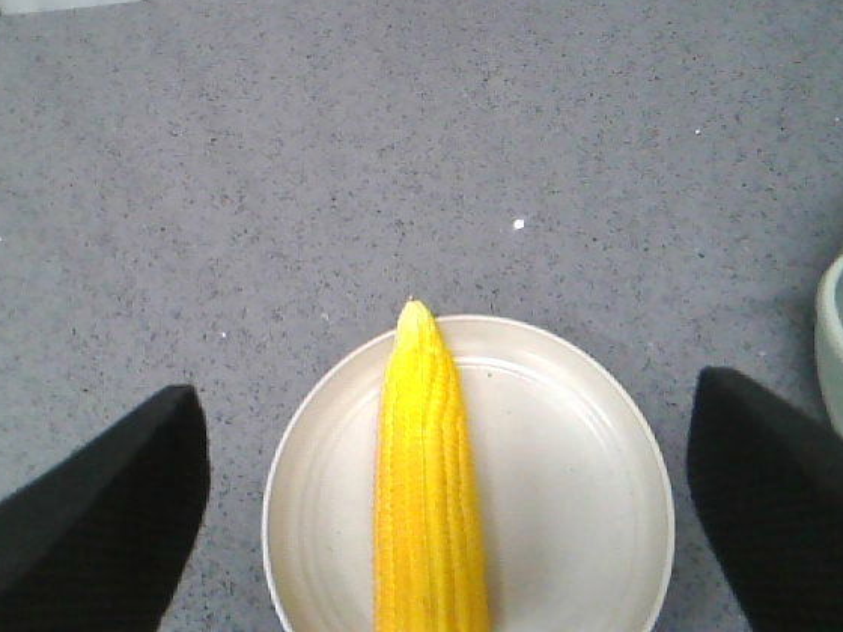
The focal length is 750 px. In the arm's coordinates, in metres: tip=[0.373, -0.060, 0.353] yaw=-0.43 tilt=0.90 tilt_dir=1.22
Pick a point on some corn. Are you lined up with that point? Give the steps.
Corn: at (428, 545)
Spot straight below the gripper: (481, 584)
Error right in the picture ≈ -0.022 m
Error up in the picture ≈ 0.015 m
Picture right, in the arm's axes = (cos(yaw), sin(yaw)) = (cos(-0.43), sin(-0.43)) = (0.909, -0.417)
Picture up, in the arm's axes = (-sin(yaw), cos(yaw)) = (0.417, 0.909)
Move = error right × picture right + error up × picture up = -0.022 × (0.909, -0.417) + 0.015 × (0.417, 0.909) = (-0.014, 0.023) m
Target = tip + move = (0.373, -0.060) + (-0.014, 0.023) = (0.359, -0.037) m
Distance to move = √((-0.014)² + 0.023²) = 0.027 m
Lined up (within 0.02 m)? 0.027 ≥ 0.02, so no
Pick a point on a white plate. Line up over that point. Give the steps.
White plate: at (572, 474)
Spot straight below the gripper: (481, 584)
Error right in the picture ≈ 0.047 m
Error up in the picture ≈ 0.053 m
Picture right, in the arm's axes = (cos(yaw), sin(yaw)) = (cos(-0.43), sin(-0.43)) = (0.909, -0.417)
Picture up, in the arm's axes = (-sin(yaw), cos(yaw)) = (0.417, 0.909)
Move = error right × picture right + error up × picture up = 0.047 × (0.909, -0.417) + 0.053 × (0.417, 0.909) = (0.065, 0.029) m
Target = tip + move = (0.373, -0.060) + (0.065, 0.029) = (0.438, -0.031) m
Distance to move = √(0.065² + 0.029²) = 0.071 m
Lined up already (within 0.02 m)? 0.071 ≥ 0.02, so no
